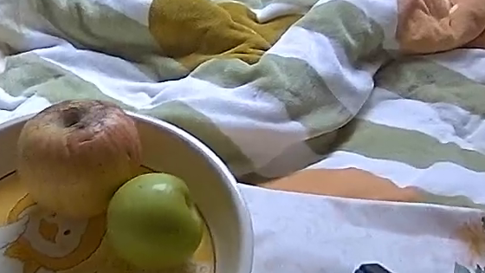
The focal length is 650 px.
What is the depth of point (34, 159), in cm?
34.9
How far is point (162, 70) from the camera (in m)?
0.755
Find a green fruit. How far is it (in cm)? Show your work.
Position in the image: (155, 226)
Edges: (133, 179), (171, 266)
Apparent span = sqrt((171 - 133)**2 + (266 - 179)**2) = 95 px
Real span ~ 5.0 cm
Depth = focal length * real span / apparent span = 650 * 5.0 / 95 = 34.2 cm
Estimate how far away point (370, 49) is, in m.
0.733
